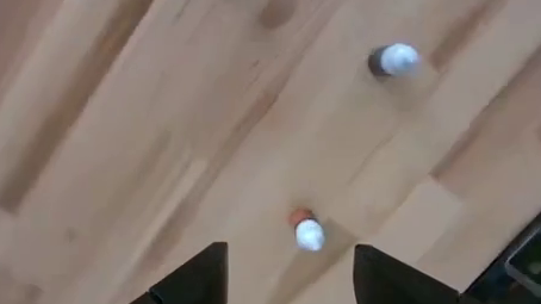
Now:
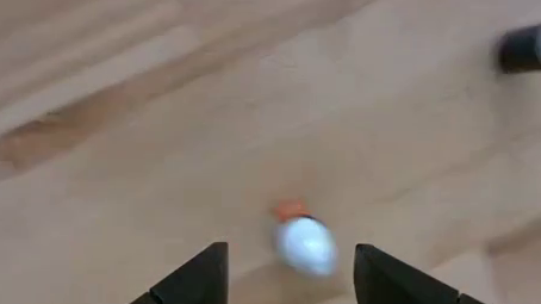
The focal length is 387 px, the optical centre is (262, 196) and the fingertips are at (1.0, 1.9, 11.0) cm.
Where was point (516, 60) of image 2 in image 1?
[380, 71]
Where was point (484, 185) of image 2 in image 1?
[407, 142]
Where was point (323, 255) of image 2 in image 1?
[316, 240]
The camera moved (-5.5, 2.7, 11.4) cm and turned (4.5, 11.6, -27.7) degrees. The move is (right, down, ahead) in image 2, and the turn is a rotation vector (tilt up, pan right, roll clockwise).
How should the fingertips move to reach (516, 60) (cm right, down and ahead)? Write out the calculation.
Same point in image 1: (380, 71)
Lens distortion: small
Without the rotation = (380, 71) rotated by (-4.5, -11.6, 27.7) degrees = (334, 154)
Disparity in x = 334 - 516 = -182 px
Pixels from centre = 334 - 262 = 72 px
Depth = (focal length * move right - pixels from centre * move ahead) / disparity = (387 * (-5.5) - 72 * 11.4) / (-182) = (-2128.5 - 820.8) / (-182) = -2949.3 / (-182) = 16.2 cm
Right of the camera ≈ 10.8 cm
Down from the camera ≈ -5.8 cm
From the fingertips = (right, down, depth) - fingertips = (10.8, -5.8, 16.2) - (1.0, 1.9, 11.0) = (9.8, -7.7, 5.2) cm
Between the fingers? no
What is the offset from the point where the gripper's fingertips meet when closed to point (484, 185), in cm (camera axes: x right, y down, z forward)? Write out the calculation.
Same point in image 1: (407, 142)
Lens distortion: small
Without the rotation = (407, 142) rotated by (-4.5, -11.6, 27.7) degrees = (326, 225)
Disparity in x = 326 - 484 = -158 px
Pixels from centre = 326 - 262 = 64 px
Depth = (focal length * move right - pixels from centre * move ahead) / disparity = (387 * (-5.5) - 64 * 11.4) / (-158) = (-2128.5 - 729.6) / (-158) = -2858.1 / (-158) = 18.1 cm
Right of the camera = (x - centre x) * depth / focal length = (484 - 262) * 18.1 / 387 = 10.4 cm
Down from the camera = (y - centre y) * depth / focal length = (185 - 196) * 18.1 / 387 = -0.5 cm
From the fingertips = (right, down, depth) - fingertips = (10.4, -0.5, 18.1) - (1.0, 1.9, 11.0) = (9.4, -2.4, 7.1) cm
Between the fingers? no
